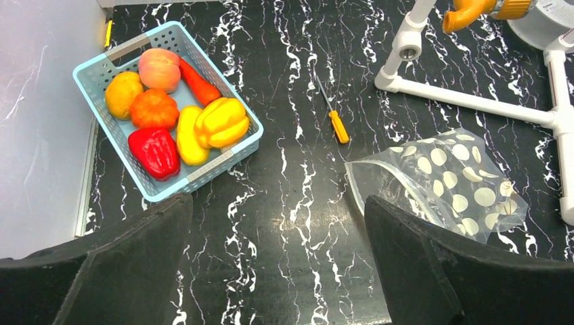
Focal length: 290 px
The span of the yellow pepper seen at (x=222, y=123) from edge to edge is 8.4 cm.
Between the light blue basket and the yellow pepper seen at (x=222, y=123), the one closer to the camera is the yellow pepper.
